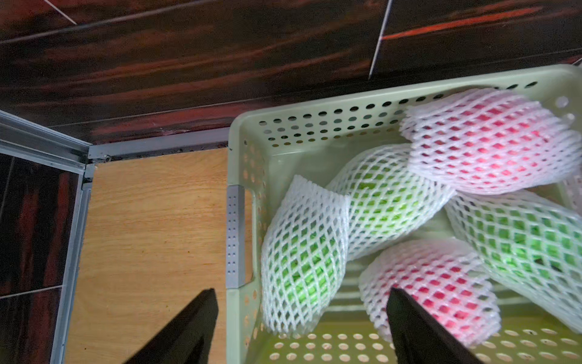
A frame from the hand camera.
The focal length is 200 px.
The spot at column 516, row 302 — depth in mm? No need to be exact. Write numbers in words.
one hundred ninety-nine millimetres
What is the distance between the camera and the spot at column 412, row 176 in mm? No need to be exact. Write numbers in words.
one hundred seventy-two millimetres
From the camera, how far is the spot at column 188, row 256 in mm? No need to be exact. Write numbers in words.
two hundred fifty-four millimetres
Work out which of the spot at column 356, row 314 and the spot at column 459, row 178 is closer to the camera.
the spot at column 459, row 178
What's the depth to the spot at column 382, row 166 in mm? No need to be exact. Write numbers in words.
one hundred seventy-eight millimetres
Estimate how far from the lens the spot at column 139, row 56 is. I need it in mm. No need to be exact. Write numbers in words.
one hundred seventy-two millimetres
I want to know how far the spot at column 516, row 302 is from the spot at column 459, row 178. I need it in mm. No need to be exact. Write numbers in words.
one hundred forty-seven millimetres
